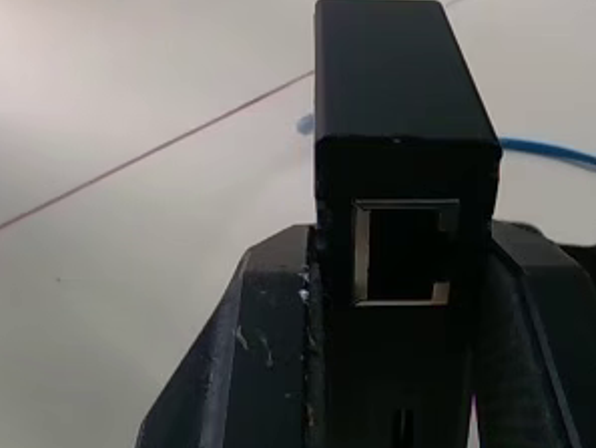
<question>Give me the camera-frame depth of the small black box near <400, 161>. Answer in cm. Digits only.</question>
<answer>8.3</answer>
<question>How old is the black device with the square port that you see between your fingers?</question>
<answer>I can't tell its age from this photo.</answer>
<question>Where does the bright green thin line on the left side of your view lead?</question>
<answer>The thin line on the left is reddish-pink, not green, and it runs up to the right behind the black device.</answer>
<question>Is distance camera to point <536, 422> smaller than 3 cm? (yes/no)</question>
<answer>no</answer>
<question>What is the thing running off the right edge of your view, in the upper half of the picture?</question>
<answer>A blue cable</answer>
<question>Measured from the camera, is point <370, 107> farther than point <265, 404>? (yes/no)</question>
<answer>yes</answer>
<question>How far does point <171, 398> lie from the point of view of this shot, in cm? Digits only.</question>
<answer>7.0</answer>
